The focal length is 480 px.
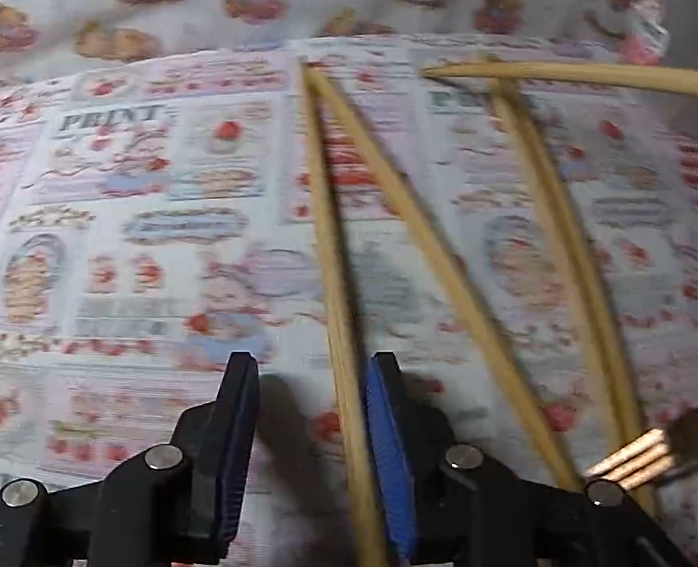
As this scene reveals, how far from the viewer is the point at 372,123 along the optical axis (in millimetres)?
189

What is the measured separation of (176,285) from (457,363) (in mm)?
90

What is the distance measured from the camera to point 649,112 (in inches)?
8.02

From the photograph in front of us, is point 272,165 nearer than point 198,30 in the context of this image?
Yes

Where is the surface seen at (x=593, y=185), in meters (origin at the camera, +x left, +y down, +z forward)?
(-0.100, -0.038, 0.174)

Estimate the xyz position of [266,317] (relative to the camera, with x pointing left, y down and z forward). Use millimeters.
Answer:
(25, 10, 143)

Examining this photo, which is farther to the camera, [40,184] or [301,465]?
[40,184]

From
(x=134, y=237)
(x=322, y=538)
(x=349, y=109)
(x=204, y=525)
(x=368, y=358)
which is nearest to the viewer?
(x=204, y=525)

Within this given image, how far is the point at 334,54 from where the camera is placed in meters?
0.217

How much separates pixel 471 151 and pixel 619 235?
0.068 m

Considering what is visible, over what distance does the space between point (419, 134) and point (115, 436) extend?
156 millimetres

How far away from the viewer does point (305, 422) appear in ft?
0.414

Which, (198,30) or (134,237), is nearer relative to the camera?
(134,237)

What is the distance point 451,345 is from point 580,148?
0.113 m

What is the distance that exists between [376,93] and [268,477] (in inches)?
6.35

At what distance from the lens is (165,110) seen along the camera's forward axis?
7.62 inches

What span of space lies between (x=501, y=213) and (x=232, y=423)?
120 mm

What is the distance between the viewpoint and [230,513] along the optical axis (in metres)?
0.074

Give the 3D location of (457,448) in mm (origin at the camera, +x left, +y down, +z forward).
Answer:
(-20, 30, 82)

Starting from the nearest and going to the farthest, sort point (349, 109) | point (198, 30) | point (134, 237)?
1. point (134, 237)
2. point (349, 109)
3. point (198, 30)

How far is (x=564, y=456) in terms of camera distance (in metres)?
0.120

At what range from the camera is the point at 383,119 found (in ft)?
0.625

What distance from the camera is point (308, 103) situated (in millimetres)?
193
